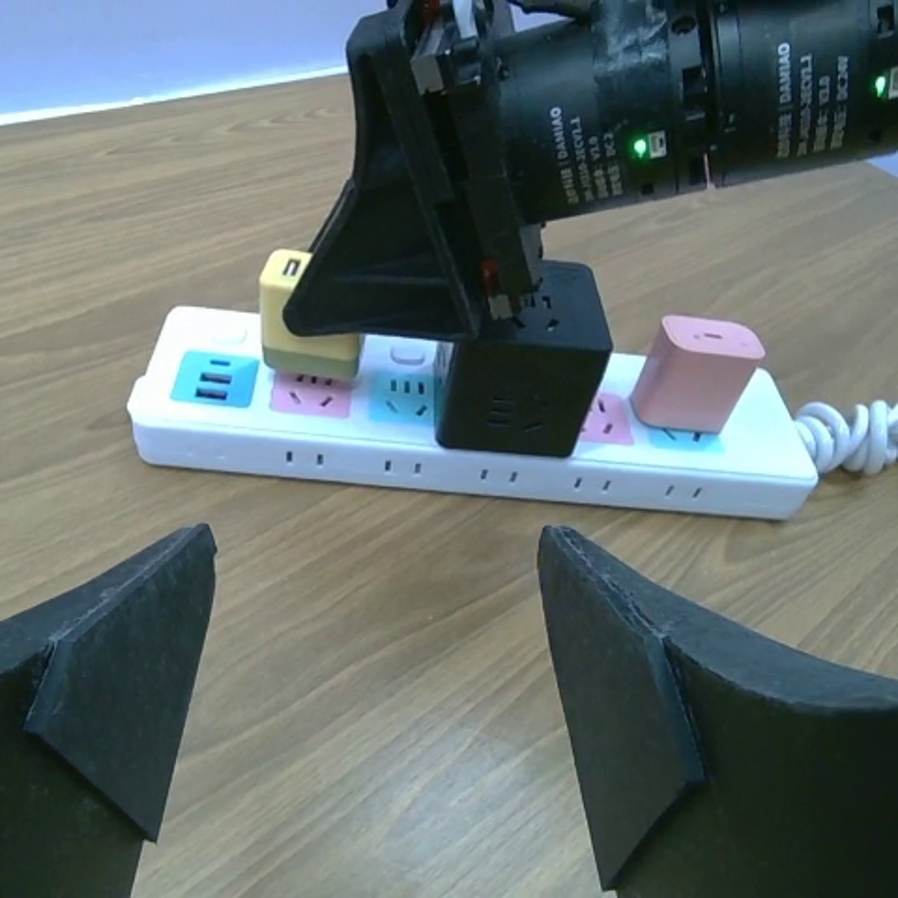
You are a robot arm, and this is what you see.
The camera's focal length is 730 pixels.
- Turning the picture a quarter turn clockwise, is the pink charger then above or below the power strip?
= below
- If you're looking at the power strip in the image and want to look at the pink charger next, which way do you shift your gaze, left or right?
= right
